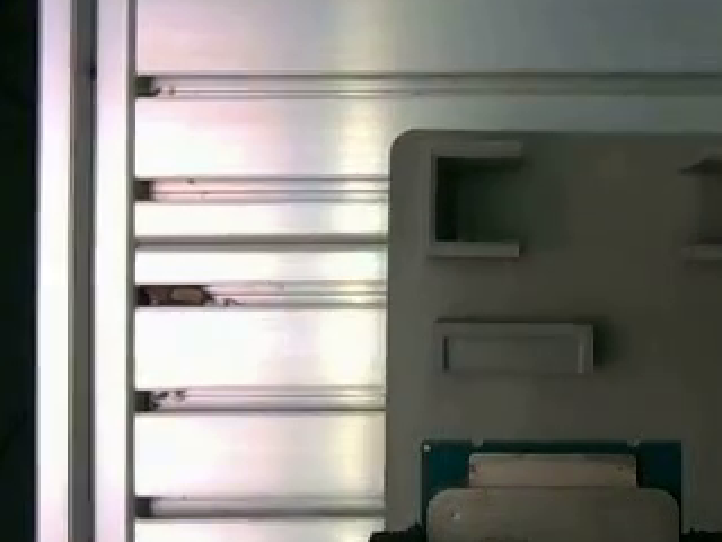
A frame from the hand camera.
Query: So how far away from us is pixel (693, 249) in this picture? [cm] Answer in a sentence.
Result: I'd say 30 cm.
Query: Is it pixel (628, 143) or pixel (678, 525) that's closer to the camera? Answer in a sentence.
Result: It's pixel (678, 525).
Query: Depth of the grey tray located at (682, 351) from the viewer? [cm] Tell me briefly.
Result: Looks like 32 cm.
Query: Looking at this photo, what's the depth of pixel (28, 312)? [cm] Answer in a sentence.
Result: Pixel (28, 312) sits about 121 cm away.
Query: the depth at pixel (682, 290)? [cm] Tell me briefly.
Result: Close to 32 cm.
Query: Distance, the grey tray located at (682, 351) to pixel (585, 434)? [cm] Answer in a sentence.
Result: It comes to 5 cm.
